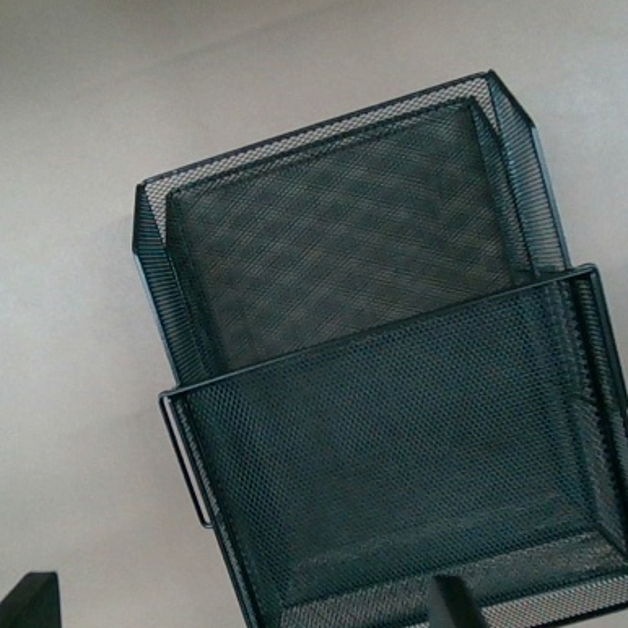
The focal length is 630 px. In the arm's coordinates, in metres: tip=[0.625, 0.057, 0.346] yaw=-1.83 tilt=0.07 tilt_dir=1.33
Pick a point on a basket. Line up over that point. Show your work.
Basket: at (397, 404)
Going straight down, the gripper lands at: (305, 385)
Error right in the image ≈ 0.074 m
Error up in the image ≈ -0.015 m
Image right, in the arm's axes = (cos(yaw), sin(yaw)) = (cos(-1.83), sin(-1.83)) = (-0.256, -0.967)
Image up, in the arm's axes = (-sin(yaw), cos(yaw)) = (0.967, -0.256)
Move = error right * image right + error up * image up = 0.074 * (-0.256, -0.967) + (-0.015) * (0.967, -0.256) = (-0.033, -0.068) m
New position = tip + move = (0.625, 0.057) + (-0.033, -0.068) = (0.592, -0.011) m
Length of the move = sqrt((-0.033)^2 + (-0.068)^2) = 0.076 m
Lined up before moving (within 0.02 m)? 0.076 >= 0.02, so no
